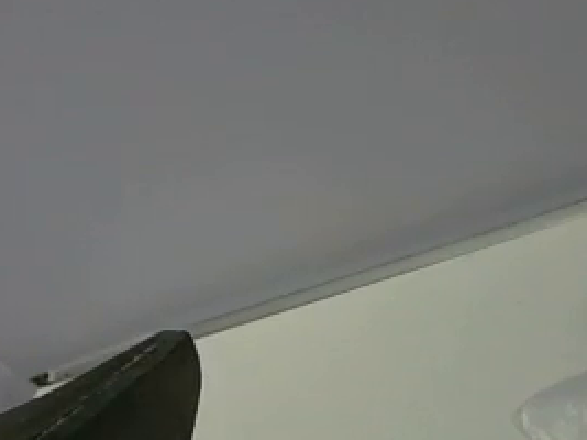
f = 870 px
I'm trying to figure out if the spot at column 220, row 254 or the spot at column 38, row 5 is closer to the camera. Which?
the spot at column 38, row 5
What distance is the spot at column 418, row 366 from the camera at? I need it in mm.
~797 mm
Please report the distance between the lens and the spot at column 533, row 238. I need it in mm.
~828 mm
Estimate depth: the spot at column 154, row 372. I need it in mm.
~132 mm
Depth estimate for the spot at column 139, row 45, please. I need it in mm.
~823 mm
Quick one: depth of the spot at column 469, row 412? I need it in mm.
~721 mm
